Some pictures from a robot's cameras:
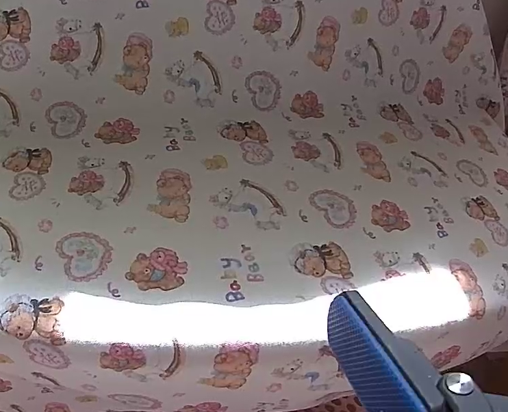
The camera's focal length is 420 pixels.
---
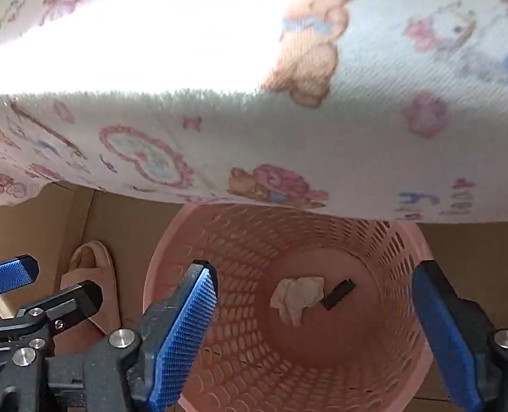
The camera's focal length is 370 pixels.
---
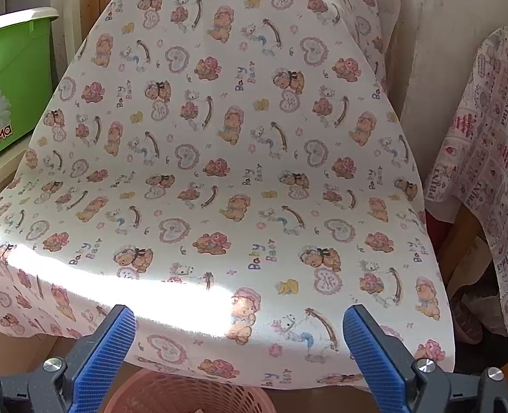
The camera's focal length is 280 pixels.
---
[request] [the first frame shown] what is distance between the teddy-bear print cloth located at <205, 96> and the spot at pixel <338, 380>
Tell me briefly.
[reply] Somewhere around 9.5 in.
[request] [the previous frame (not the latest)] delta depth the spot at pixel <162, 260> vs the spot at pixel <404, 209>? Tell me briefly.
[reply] 8.5 in.
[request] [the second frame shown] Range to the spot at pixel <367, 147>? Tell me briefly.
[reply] Its depth is about 3.1 in.
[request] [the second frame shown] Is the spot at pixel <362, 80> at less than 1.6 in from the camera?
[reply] No.
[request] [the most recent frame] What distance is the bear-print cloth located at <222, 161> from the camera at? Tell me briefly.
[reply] I'd say 13.9 in.
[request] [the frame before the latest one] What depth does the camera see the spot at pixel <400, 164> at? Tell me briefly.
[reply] Depth: 3.1 in.
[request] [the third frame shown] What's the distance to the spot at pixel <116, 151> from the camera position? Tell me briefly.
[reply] 13.8 in from the camera.
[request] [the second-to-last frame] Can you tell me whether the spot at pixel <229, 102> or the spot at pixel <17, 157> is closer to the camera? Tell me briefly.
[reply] Looks like the spot at pixel <229, 102>.
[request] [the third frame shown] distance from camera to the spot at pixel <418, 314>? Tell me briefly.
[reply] I'd estimate 7.5 in.
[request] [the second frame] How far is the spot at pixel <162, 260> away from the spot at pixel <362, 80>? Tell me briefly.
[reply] Roughly 10.9 in in a straight line.
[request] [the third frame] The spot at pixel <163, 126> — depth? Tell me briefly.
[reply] 13.6 in or so.
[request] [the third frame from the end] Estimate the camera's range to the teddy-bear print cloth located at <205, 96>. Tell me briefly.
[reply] Its depth is about 13.4 in.
